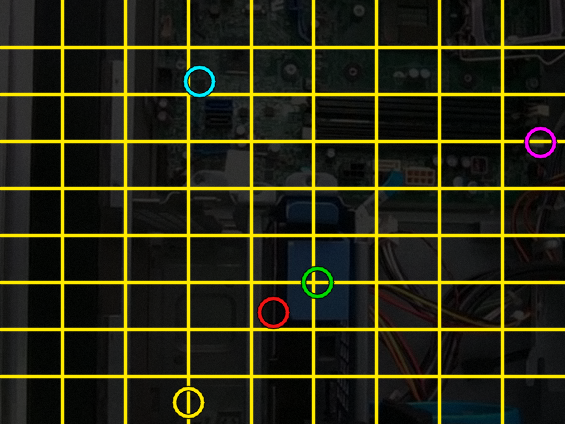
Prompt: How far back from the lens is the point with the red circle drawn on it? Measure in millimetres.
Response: 164 millimetres

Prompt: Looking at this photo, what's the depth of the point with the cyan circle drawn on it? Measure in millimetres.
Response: 305 millimetres

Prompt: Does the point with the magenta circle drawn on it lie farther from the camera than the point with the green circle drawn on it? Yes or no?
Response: Yes

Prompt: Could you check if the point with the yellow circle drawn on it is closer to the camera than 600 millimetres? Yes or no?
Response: Yes

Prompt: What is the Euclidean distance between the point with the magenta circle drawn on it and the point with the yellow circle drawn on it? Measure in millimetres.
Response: 266 millimetres

